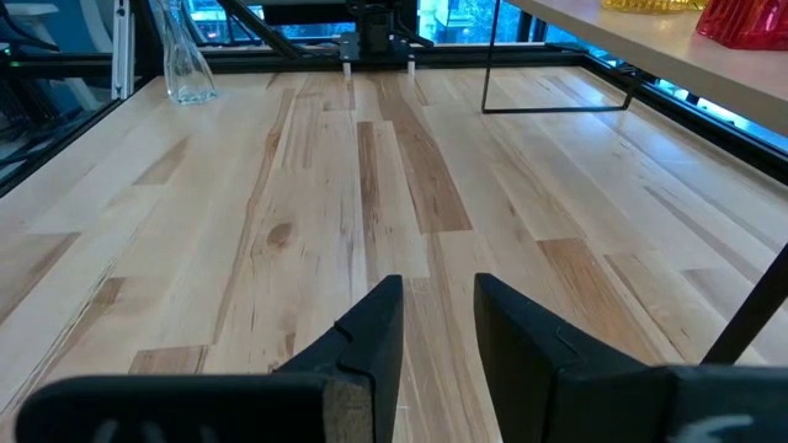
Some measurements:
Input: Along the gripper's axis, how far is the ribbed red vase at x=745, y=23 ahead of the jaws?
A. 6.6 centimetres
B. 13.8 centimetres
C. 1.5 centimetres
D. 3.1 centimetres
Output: B
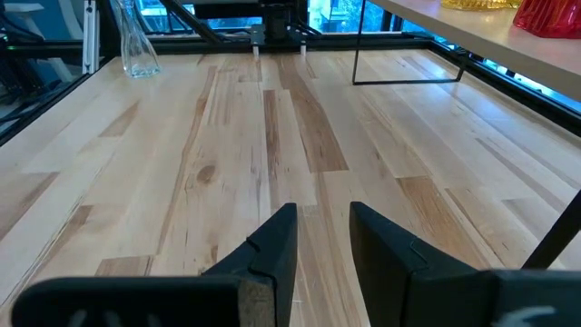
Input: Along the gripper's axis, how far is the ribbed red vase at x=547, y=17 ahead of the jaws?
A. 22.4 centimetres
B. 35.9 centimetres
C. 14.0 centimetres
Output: C
